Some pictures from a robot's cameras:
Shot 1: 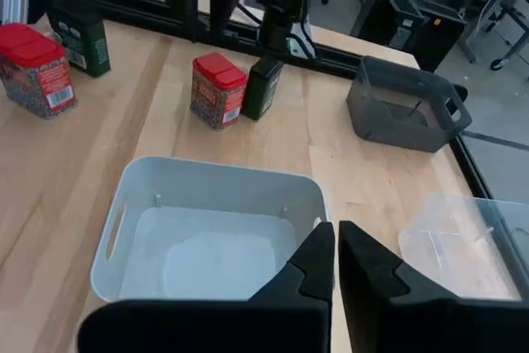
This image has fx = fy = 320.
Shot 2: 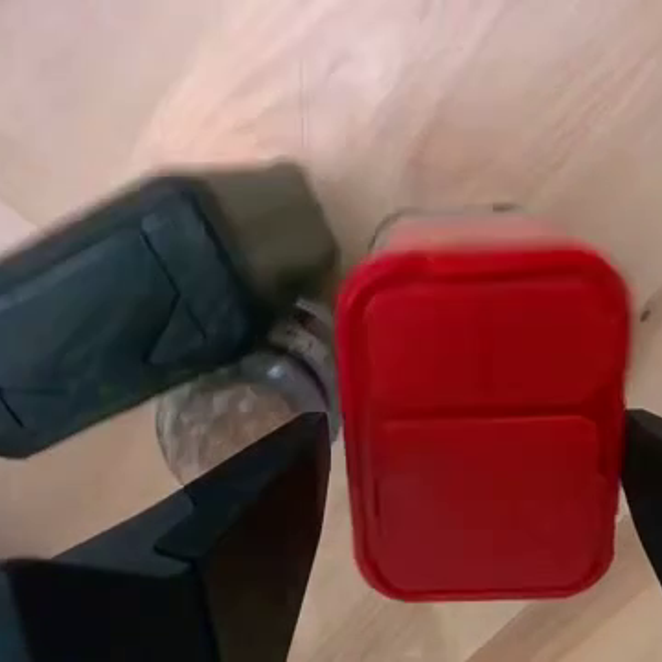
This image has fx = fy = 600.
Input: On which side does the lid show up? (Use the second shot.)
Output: right
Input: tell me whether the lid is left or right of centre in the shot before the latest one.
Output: left
